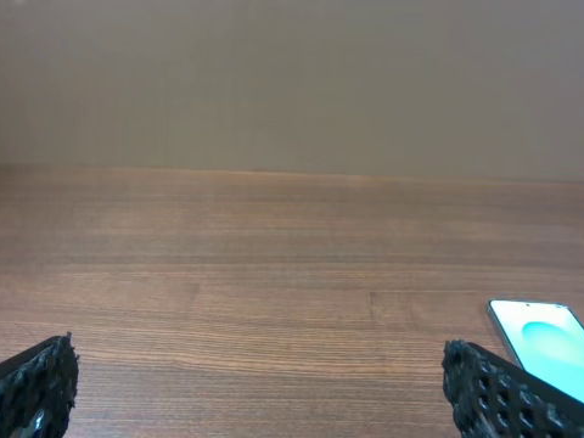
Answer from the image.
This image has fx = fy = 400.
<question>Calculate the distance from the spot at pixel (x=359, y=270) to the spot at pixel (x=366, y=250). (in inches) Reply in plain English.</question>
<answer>Straight-line distance, the spot at pixel (x=359, y=270) to the spot at pixel (x=366, y=250): 1.6in.</answer>
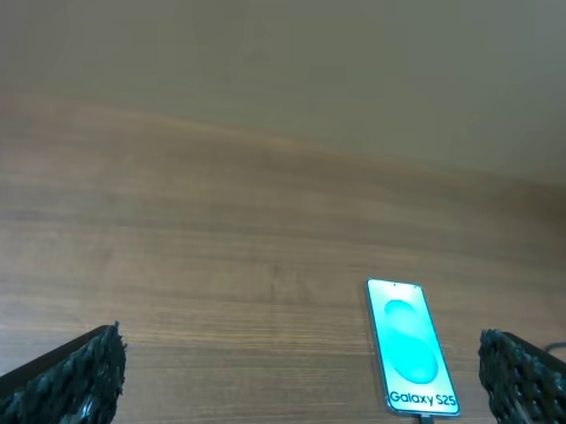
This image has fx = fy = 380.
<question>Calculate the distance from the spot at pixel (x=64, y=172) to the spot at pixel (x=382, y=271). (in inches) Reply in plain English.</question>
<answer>Straight-line distance, the spot at pixel (x=64, y=172) to the spot at pixel (x=382, y=271): 15.7in.</answer>
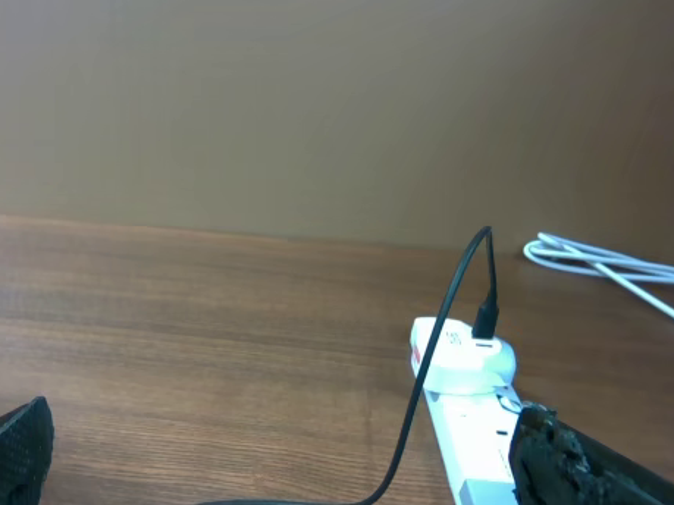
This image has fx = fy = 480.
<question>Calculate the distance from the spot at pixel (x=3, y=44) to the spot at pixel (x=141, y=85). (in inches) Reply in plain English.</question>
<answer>Straight-line distance, the spot at pixel (x=3, y=44) to the spot at pixel (x=141, y=85): 6.5in.</answer>
